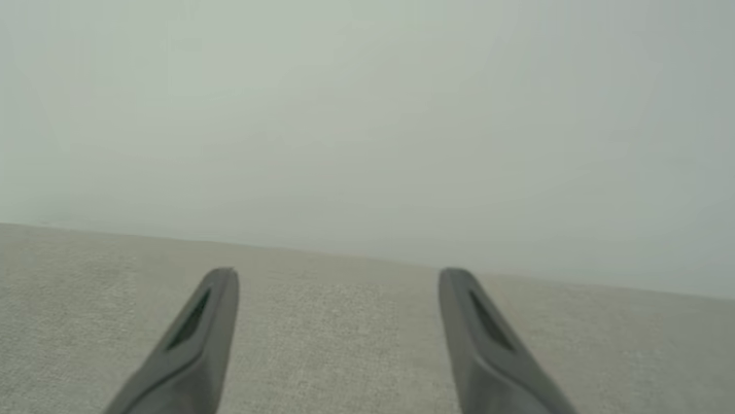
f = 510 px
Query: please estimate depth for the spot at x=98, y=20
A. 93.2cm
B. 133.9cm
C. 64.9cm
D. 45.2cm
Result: C.
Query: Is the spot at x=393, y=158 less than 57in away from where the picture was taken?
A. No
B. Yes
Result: B.
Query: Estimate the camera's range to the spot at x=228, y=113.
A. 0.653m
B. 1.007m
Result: A.
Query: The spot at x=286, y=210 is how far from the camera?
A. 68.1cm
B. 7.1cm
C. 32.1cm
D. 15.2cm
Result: A.
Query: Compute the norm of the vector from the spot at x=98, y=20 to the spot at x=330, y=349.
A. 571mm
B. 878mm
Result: A.
